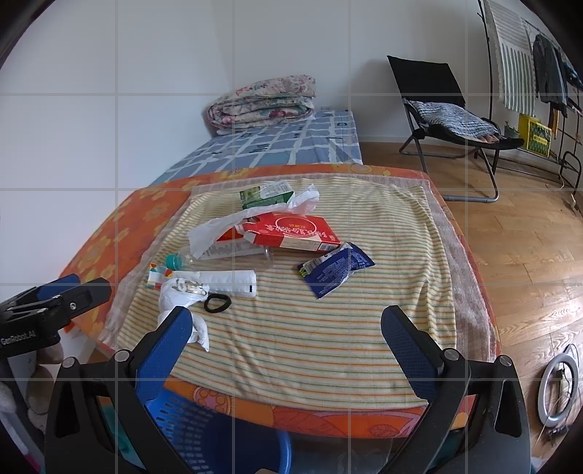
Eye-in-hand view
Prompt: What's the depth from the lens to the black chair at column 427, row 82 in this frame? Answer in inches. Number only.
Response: 40.0

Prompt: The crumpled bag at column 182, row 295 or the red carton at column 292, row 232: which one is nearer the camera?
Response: crumpled bag

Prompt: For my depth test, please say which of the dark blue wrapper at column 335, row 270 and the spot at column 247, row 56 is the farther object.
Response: spot at column 247, row 56

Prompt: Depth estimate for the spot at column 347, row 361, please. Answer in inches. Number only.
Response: 9.0

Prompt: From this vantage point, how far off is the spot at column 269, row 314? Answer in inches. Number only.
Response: 11.3

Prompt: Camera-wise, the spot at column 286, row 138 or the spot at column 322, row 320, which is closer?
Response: spot at column 322, row 320

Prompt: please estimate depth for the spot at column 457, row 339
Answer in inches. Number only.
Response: 8.1

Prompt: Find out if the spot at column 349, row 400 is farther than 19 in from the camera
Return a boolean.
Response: false

